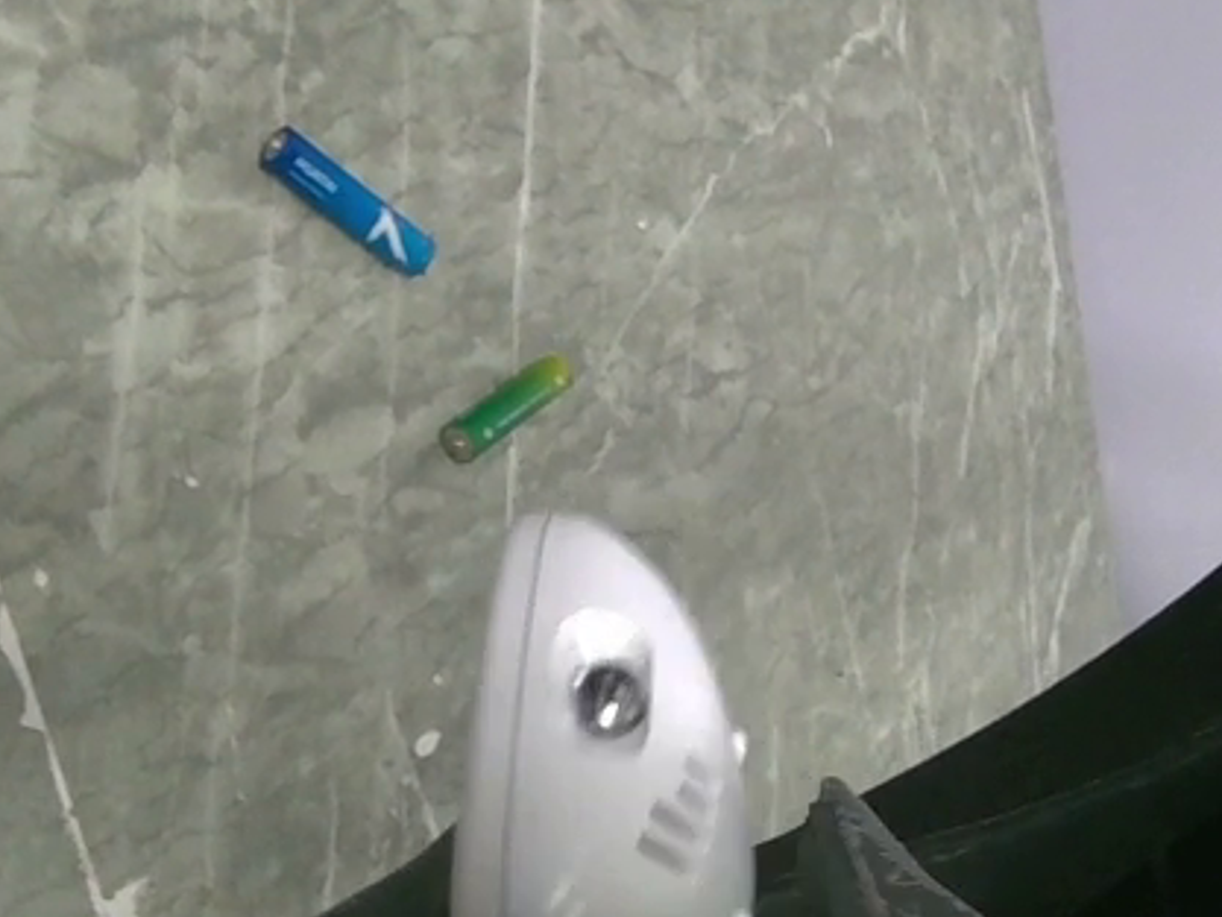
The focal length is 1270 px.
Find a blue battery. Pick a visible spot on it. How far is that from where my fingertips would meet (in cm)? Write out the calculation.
Where the fingertips would meet: at (683, 795), depth: about 14.9 cm
Blue battery: at (303, 168), depth: about 26.6 cm
Forward = object depth - fingertip depth = 26.6 - 14.9 = 11.7 cm
Right of the fingertips: about -8.5 cm
Down from the fingertips: about -11.9 cm
Straight-line distance = sqrt(forward^2 + right^2 + down^2) = sqrt(11.7^2 + (-8.5)^2 + (-11.9)^2) = 18.7 cm
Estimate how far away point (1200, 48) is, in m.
0.650
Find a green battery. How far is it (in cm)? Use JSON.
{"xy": [476, 432], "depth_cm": 30.4}
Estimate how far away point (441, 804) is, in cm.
30.2
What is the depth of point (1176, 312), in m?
0.694
